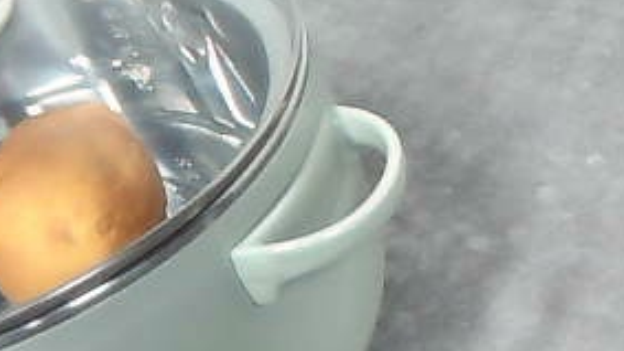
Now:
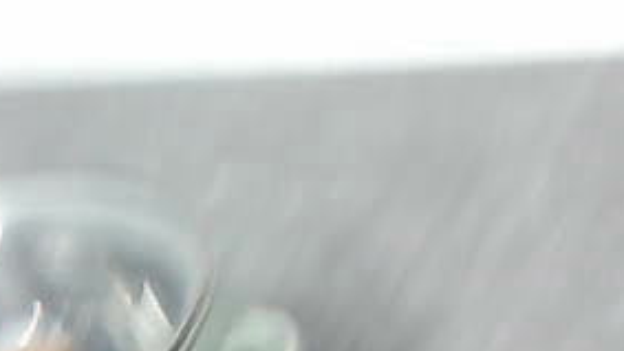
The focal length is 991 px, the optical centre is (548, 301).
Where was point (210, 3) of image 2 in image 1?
out of view
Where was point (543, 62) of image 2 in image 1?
out of view
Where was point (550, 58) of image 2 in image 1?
out of view
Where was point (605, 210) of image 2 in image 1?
out of view
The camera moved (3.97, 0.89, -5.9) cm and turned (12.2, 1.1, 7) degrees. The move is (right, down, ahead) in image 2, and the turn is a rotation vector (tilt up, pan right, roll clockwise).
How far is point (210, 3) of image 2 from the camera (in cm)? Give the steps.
Same point in image 1: out of view, so can't triangulate
Estimated depth ≈ 90.4 cm
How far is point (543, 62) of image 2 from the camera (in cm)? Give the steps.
Same point in image 1: out of view, so can't triangulate
Estimated depth ≈ 78.9 cm
